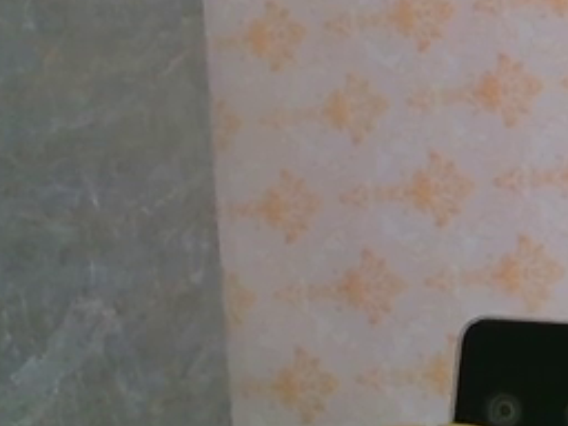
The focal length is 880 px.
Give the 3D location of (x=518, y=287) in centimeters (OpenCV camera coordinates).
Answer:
(17.9, 5.7, 65.5)

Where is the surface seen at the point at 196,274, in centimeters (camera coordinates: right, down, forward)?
(-5.8, 4.1, 62.2)

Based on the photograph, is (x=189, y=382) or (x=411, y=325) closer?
(x=189, y=382)

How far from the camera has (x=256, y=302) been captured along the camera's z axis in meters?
0.72

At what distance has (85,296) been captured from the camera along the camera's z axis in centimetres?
49.2

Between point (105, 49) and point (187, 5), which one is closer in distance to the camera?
point (105, 49)

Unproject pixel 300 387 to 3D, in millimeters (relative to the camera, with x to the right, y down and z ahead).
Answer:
(15, 137, 710)

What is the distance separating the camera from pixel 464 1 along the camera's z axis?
672 millimetres

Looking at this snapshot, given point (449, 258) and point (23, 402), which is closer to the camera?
point (23, 402)

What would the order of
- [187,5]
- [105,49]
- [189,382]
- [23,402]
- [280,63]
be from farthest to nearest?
[280,63] → [187,5] → [189,382] → [105,49] → [23,402]

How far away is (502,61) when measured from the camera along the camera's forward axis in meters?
0.66

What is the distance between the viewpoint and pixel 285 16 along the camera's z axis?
0.72 metres

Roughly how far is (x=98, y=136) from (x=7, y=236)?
0.339 feet

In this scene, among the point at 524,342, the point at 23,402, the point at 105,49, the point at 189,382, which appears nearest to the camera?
the point at 524,342

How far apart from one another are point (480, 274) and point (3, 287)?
36.6cm

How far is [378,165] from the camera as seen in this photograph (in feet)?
2.27

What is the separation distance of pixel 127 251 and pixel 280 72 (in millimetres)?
246

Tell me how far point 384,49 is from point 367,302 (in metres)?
0.20

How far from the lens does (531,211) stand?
65.3cm

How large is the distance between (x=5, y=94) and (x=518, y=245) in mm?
387

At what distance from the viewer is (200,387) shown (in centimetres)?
61.4

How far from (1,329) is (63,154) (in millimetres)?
103

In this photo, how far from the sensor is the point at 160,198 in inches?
23.02
